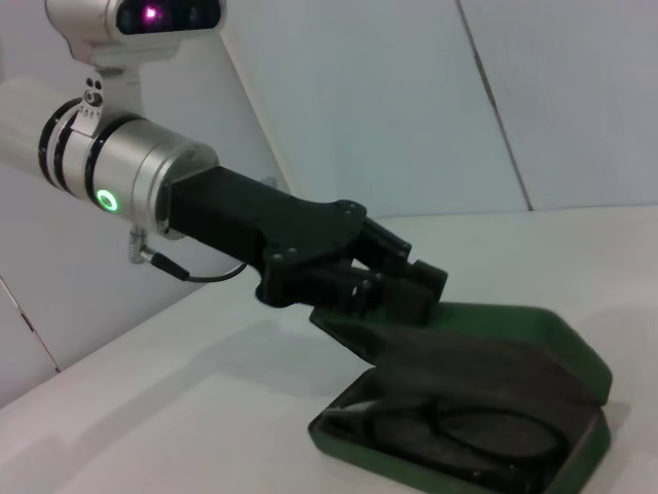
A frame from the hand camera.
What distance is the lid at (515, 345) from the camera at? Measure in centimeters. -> Maybe 27.5 centimeters.
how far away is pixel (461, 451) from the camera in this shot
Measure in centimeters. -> Its depth is about 31.1 centimeters.
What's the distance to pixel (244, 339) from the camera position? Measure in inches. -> Roughly 22.8 inches.
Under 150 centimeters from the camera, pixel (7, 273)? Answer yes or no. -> Yes
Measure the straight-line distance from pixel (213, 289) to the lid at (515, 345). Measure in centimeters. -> Looks like 54.2 centimeters.
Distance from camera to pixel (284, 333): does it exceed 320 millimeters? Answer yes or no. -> Yes
